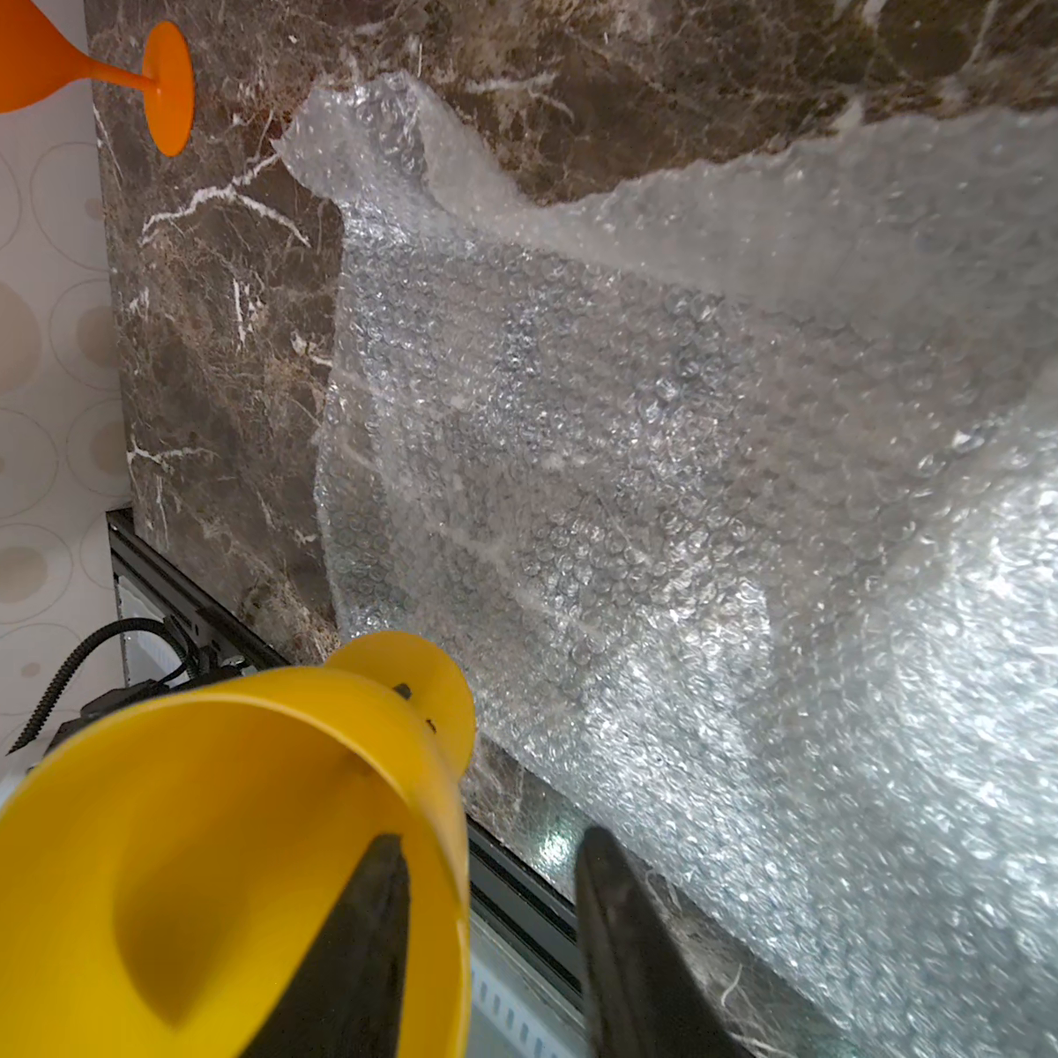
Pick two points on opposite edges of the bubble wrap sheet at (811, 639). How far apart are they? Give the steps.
Real size ≈ 29.9 cm
Endpoints: (810, 142), (812, 998)
Size in the image = √((812 - 810)² + (998 - 142)²) = 856 px
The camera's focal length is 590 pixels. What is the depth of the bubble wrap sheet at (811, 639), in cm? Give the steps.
Depth = focal length · real size / size in the image = 590 · 29.9 / 856 = 20.6 cm
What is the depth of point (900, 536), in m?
0.192
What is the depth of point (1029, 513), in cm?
17.0
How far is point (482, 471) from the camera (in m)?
0.299
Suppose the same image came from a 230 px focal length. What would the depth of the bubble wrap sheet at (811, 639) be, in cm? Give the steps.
Depth = focal length · real size / size in the image = 230 · 29.9 / 856 = 8.0 cm
